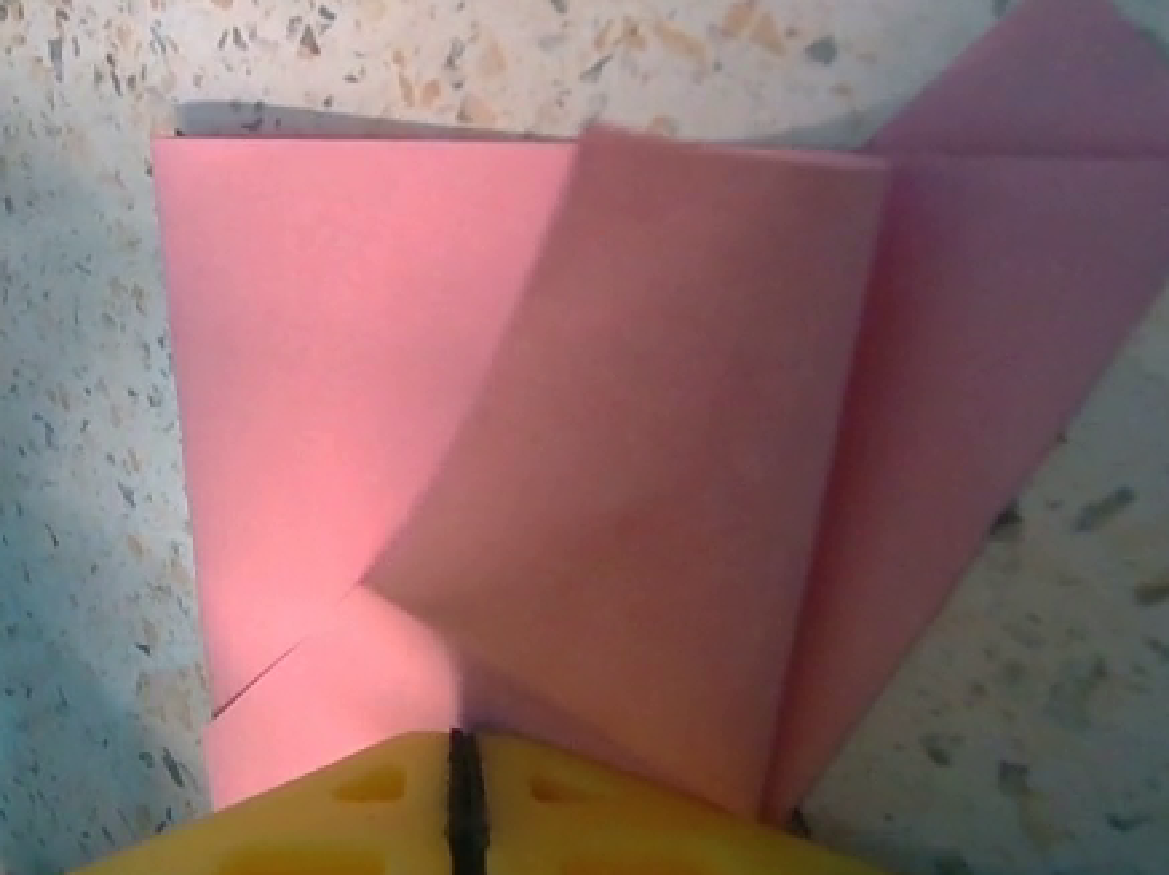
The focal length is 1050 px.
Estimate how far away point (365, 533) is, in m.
0.097
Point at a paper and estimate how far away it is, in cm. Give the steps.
Location: (605, 445)
Edge pixels: (668, 142), (789, 806)
Apparent size = sqrt((789 - 668)^2 + (806 - 142)^2) = 675 px
Real size: about 4.7 cm
Depth = focal length * real size / apparent size = 1050 * 4.7 / 675 = 7.3 cm
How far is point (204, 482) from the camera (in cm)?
11.3
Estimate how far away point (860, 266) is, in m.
0.062
